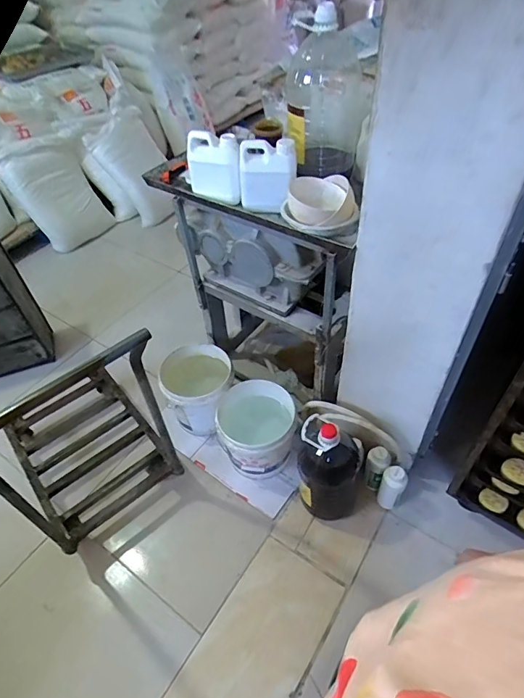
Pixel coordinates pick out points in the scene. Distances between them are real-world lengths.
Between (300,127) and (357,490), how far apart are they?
3.802ft

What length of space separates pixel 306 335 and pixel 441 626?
1066mm

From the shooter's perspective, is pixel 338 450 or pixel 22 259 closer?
pixel 338 450

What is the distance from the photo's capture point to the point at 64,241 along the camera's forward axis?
2.44 meters

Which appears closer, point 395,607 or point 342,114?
point 395,607

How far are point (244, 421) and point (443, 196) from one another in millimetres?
1069

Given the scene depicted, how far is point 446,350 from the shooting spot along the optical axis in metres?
1.08

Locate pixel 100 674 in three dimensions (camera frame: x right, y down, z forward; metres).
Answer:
(-0.449, 0.903, 1.192)

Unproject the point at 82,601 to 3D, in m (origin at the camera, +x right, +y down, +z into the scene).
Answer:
(-0.546, 0.770, 1.309)

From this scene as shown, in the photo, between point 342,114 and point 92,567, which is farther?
point 92,567

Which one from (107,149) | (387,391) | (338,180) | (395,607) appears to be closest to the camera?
(395,607)

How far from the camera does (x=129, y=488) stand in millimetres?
1434

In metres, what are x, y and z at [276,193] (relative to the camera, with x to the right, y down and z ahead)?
(0.036, -0.386, 1.060)

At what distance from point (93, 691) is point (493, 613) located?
1.33 m

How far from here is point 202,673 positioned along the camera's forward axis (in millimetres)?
1150

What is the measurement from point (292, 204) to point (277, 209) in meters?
0.11

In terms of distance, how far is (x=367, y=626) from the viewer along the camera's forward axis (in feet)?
1.31

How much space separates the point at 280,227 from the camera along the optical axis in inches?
40.85

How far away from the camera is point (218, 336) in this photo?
64.45 inches

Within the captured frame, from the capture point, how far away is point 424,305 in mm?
999

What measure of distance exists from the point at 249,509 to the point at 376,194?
3.512ft

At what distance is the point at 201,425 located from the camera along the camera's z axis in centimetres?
158.6

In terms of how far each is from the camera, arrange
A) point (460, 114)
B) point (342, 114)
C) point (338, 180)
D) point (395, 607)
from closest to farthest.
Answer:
point (395, 607) → point (460, 114) → point (338, 180) → point (342, 114)
